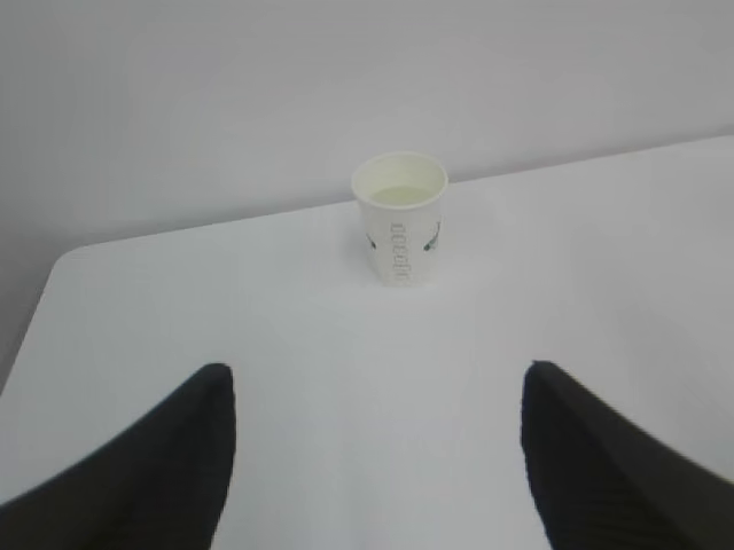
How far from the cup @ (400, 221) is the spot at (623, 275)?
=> roughly 233mm
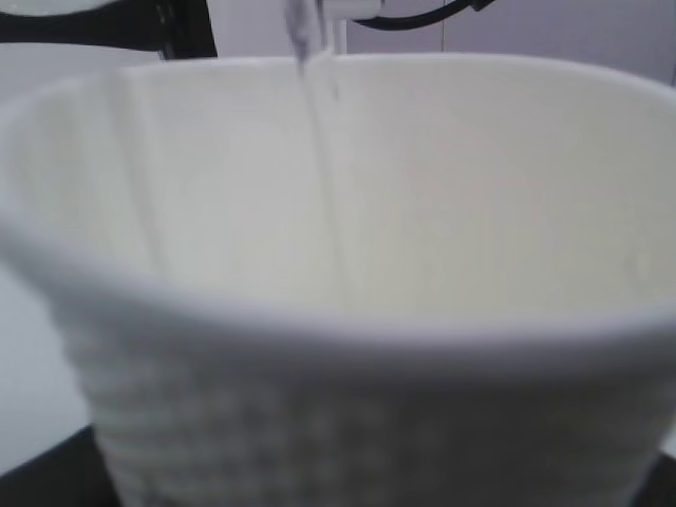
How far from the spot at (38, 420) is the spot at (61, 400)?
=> roughly 18mm
